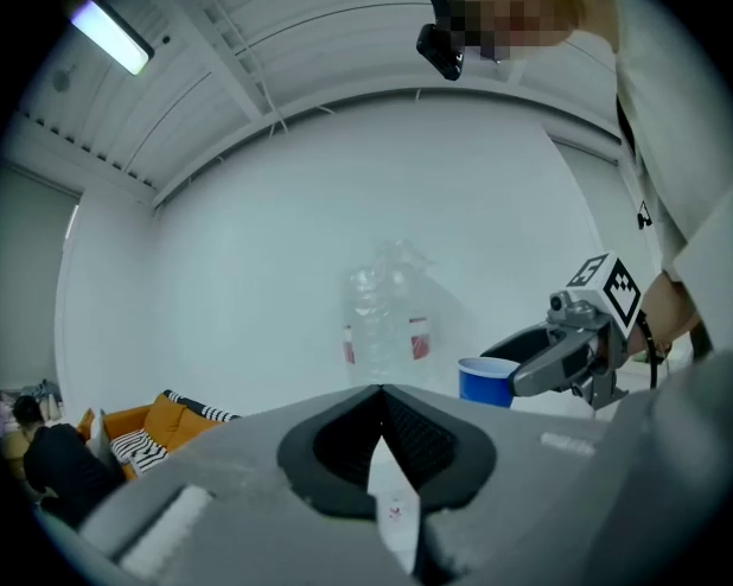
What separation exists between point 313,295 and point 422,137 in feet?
3.569

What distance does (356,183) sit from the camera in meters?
0.849

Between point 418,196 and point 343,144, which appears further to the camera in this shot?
point 343,144

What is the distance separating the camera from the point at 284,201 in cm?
92.9

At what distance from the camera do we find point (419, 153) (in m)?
0.807

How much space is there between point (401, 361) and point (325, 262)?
23.08 inches

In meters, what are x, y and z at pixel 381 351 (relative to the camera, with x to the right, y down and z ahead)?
(0.034, 0.136, 0.400)

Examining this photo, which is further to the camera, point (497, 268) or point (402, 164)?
point (402, 164)

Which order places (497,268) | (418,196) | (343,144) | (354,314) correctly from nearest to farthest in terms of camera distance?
(354,314), (497,268), (418,196), (343,144)

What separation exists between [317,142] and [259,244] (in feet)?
2.525

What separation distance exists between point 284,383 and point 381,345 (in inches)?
25.42

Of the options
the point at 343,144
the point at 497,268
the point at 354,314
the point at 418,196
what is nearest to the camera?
the point at 354,314

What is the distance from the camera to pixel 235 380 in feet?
2.718

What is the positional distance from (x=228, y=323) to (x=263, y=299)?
1.008 feet

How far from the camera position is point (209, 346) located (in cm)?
89.9

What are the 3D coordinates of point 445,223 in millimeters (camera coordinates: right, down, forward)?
(356, -316, 736)

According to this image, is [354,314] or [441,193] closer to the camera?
[354,314]

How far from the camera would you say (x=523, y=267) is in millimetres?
642

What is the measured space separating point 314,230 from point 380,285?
0.604 meters

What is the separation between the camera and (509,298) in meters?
0.641

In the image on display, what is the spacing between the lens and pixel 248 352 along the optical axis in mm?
833

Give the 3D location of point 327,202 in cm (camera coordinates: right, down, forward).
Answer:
(-20.3, -47.4, 86.5)

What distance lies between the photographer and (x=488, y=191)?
0.715 m
